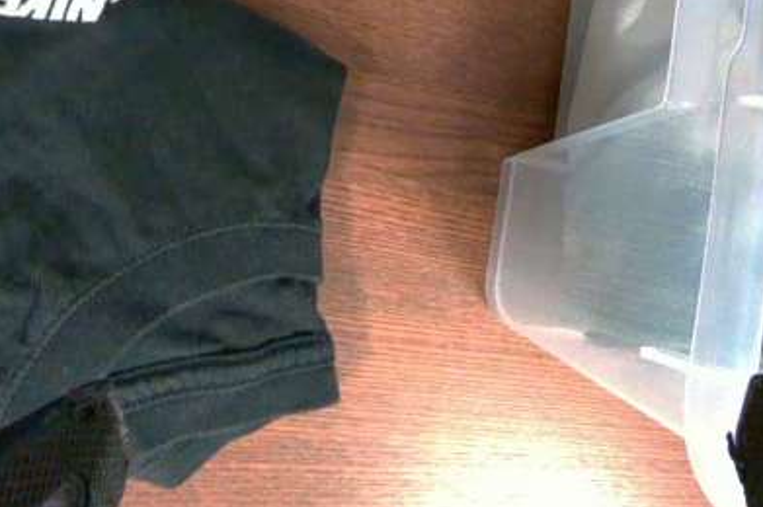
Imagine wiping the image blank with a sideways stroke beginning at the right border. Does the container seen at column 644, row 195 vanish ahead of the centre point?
yes

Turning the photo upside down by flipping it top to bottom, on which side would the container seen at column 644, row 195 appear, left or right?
right

